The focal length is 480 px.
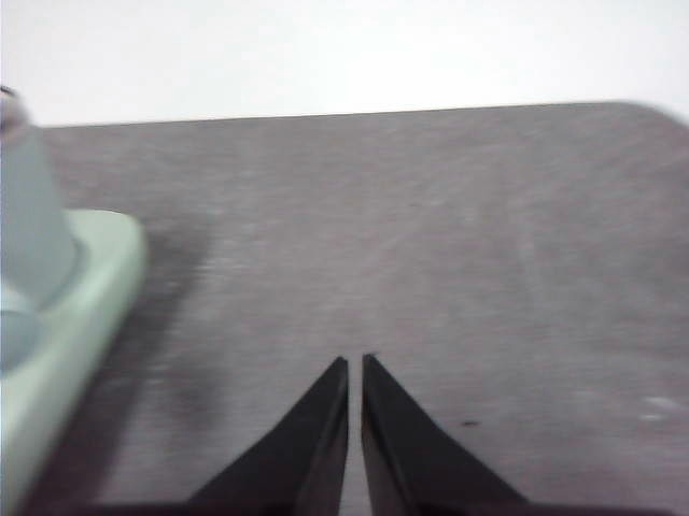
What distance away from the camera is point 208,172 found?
534mm

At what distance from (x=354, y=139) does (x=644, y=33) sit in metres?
0.399

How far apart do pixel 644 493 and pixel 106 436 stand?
0.853 ft

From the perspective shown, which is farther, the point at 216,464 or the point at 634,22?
the point at 634,22

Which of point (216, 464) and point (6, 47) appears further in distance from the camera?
point (6, 47)

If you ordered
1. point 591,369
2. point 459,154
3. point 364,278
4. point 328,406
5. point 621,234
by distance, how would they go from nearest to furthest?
1. point 328,406
2. point 591,369
3. point 364,278
4. point 621,234
5. point 459,154

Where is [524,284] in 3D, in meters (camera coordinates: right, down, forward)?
(0.122, 0.020, 0.346)

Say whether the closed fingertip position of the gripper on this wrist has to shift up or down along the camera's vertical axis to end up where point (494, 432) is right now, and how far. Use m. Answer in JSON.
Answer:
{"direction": "down", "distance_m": 0.059}

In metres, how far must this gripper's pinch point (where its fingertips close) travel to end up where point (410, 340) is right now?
0.186

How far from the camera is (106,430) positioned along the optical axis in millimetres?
255

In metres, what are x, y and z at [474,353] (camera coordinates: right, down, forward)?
(0.073, 0.058, 0.292)

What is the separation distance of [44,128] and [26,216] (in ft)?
1.797

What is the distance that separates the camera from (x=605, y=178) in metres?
0.484

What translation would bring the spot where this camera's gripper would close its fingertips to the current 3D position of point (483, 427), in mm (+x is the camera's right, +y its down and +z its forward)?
(66, 58, 126)

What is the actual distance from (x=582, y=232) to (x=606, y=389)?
0.171m

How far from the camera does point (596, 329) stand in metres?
0.306

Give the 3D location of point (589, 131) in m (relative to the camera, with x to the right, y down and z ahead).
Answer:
(0.289, -0.153, 0.597)

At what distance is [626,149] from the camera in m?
0.544

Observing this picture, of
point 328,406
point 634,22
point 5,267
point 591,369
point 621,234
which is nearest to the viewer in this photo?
point 328,406

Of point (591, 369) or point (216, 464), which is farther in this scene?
point (591, 369)

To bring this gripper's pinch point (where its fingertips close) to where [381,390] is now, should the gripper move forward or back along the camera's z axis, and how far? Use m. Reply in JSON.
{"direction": "back", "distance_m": 0.023}

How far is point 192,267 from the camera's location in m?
0.380

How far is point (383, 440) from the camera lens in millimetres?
84

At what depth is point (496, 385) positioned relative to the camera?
271 millimetres

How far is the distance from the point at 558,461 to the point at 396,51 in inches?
21.57

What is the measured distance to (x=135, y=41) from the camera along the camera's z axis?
63.1 cm

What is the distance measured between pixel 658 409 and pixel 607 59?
1.789ft
